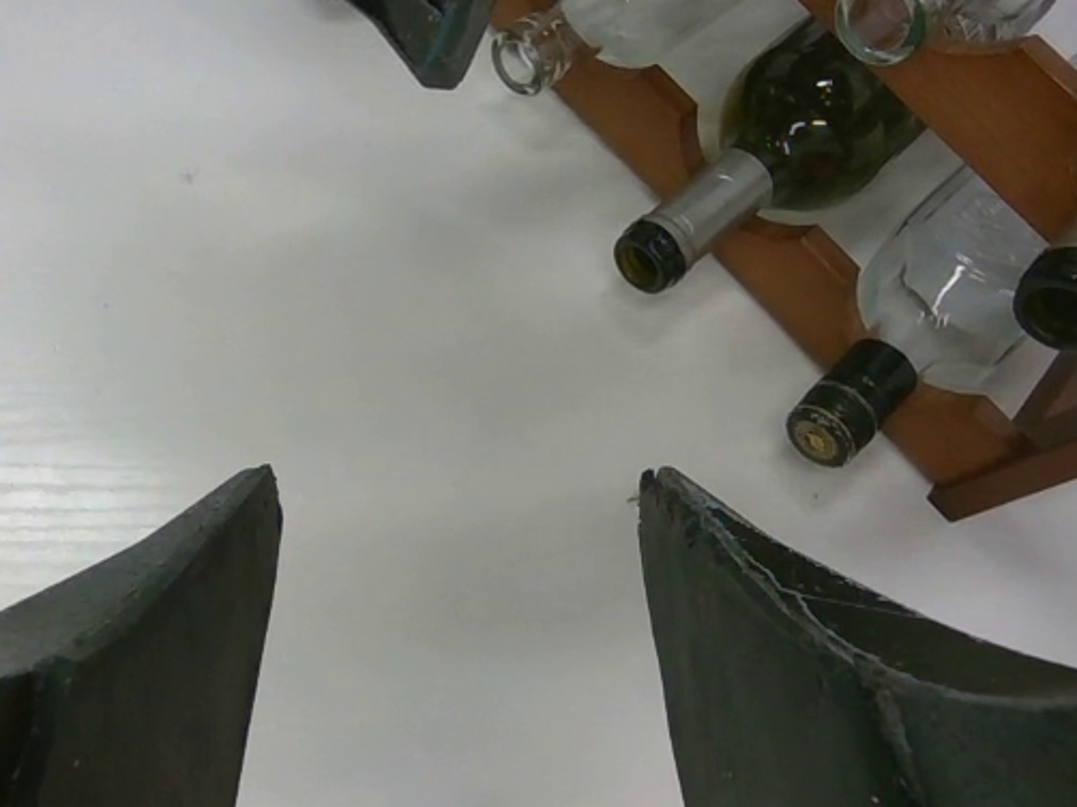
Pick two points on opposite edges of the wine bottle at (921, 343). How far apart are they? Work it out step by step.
Actual span ~ 6.0 cm
Edges: (859, 285), (972, 391)
Apparent span = sqrt((972 - 859)**2 + (391 - 285)**2) = 155 px
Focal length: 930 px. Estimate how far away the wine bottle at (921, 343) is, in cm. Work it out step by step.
Distance from the camera = focal length * actual span / apparent span = 930 * 6.0 / 155 = 36.0 cm
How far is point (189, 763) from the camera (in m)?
0.10
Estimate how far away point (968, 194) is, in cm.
35.1
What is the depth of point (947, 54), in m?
0.29
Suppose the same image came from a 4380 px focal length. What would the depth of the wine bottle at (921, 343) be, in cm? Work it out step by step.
Distance from the camera = focal length * actual span / apparent span = 4380 * 6.0 / 155 = 169.5 cm
